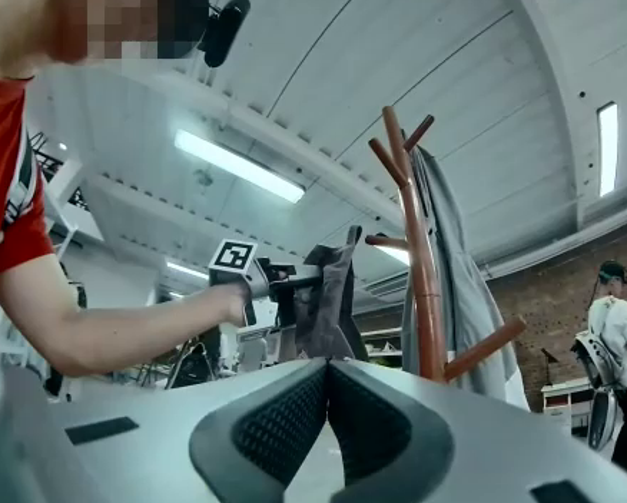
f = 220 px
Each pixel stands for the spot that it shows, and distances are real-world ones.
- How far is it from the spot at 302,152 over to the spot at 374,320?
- about 3.73 metres
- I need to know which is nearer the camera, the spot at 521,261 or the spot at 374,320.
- the spot at 521,261
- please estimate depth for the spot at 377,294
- about 4.12 metres
